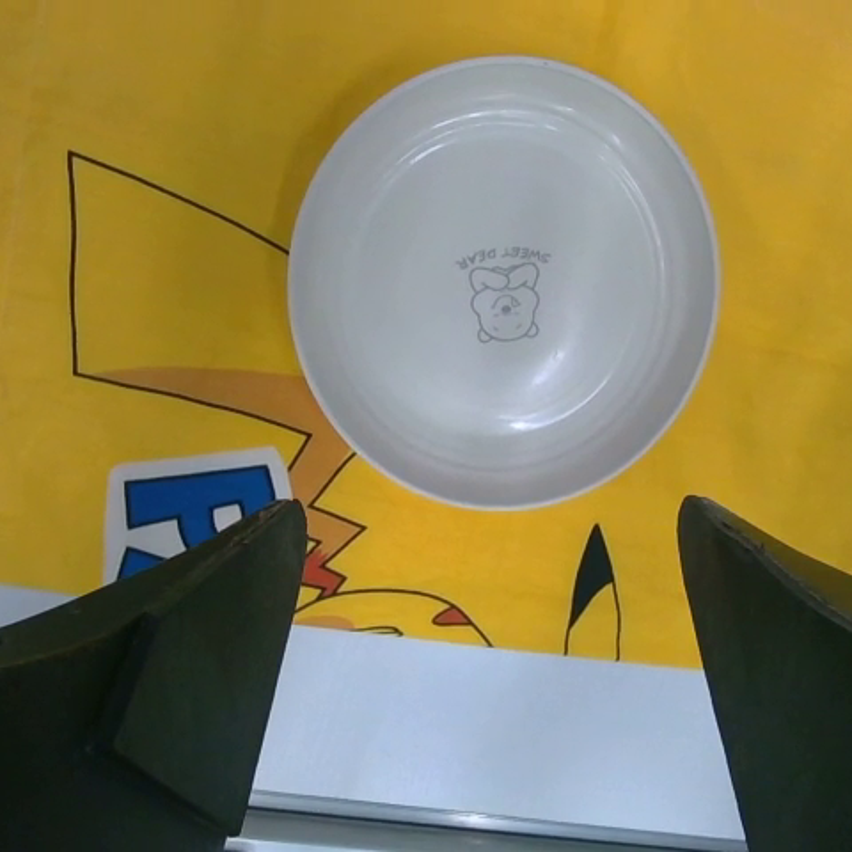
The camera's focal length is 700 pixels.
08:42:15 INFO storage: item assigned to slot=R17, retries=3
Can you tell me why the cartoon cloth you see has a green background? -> The cloth's background is actually yellow, not green.
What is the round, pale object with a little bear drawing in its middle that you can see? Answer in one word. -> Dish
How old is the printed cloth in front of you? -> I can't tell its age.
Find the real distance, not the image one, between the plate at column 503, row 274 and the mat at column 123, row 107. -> 0.172m
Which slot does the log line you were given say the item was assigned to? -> The item was assigned to slot R17.
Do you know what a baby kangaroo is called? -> A baby kangaroo is called a joey.
